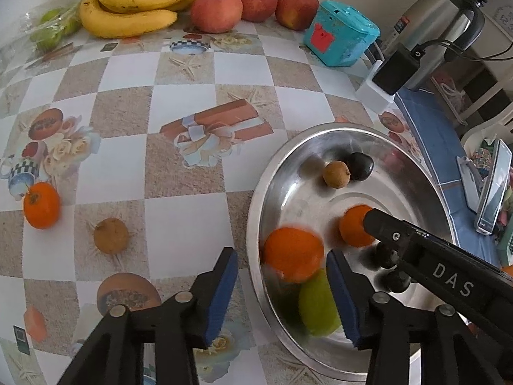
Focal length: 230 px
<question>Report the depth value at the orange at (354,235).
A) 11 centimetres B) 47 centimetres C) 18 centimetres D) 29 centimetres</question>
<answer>C</answer>
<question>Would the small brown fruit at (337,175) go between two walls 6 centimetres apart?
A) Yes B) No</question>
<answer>A</answer>
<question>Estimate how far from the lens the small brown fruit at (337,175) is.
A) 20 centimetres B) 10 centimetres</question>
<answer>A</answer>
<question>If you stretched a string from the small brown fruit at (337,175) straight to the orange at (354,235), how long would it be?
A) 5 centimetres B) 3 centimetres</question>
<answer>A</answer>
